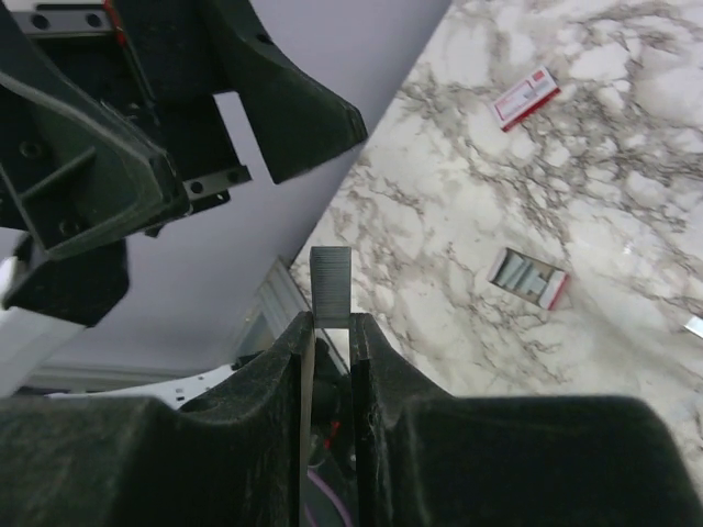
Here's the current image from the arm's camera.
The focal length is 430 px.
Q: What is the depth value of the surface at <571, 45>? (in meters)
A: Approximately 0.452 m.
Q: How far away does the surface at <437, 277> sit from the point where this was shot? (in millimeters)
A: It's roughly 512 mm from the lens.
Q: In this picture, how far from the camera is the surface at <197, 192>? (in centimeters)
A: I'd estimate 20.6 cm.
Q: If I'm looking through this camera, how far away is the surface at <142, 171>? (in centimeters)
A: Close to 11.4 cm.
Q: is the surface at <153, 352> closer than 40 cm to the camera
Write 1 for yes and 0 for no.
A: 0
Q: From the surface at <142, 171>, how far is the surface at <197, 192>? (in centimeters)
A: ~9.5 cm
